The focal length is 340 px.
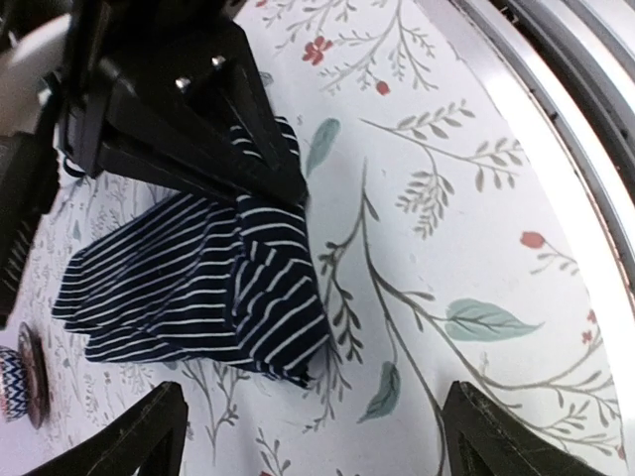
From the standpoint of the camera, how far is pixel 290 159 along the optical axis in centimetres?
13.7

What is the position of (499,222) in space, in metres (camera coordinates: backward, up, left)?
(-0.104, 0.004, -0.063)

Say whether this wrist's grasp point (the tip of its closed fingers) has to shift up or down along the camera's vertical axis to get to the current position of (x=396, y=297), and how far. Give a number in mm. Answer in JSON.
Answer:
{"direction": "up", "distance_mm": 28}

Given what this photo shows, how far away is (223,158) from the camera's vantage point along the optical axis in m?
0.113

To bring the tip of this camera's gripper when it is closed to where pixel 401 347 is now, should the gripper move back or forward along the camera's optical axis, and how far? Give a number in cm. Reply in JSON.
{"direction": "forward", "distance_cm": 2.2}

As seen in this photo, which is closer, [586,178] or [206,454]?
[586,178]

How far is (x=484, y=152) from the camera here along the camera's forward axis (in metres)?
0.110

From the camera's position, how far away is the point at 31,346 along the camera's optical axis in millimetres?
325

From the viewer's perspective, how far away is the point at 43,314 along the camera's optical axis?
34.4 cm

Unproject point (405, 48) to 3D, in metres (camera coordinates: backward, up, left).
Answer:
(-0.133, 0.083, -0.041)

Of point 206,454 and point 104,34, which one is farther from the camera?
point 206,454

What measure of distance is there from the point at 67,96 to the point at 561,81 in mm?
197

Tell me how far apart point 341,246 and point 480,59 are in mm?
97

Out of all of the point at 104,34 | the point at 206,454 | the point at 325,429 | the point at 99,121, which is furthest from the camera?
the point at 206,454

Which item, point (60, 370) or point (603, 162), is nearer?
point (603, 162)

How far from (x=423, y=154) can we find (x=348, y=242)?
0.045 meters

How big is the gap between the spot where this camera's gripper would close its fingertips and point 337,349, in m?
0.036

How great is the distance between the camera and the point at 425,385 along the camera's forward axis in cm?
10.8

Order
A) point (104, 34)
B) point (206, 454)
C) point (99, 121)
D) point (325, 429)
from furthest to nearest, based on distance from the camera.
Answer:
point (206, 454)
point (325, 429)
point (99, 121)
point (104, 34)

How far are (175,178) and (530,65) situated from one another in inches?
6.11

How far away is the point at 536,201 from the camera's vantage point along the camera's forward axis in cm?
9.8

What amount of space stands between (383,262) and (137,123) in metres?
0.100

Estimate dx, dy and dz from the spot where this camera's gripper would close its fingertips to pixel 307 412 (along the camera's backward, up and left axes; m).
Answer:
(-0.037, -0.024, 0.004)

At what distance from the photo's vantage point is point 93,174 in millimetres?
127

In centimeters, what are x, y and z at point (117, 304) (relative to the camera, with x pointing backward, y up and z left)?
(-19.7, -4.8, 13.2)

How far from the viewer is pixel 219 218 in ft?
0.537

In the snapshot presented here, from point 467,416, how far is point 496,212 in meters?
0.067
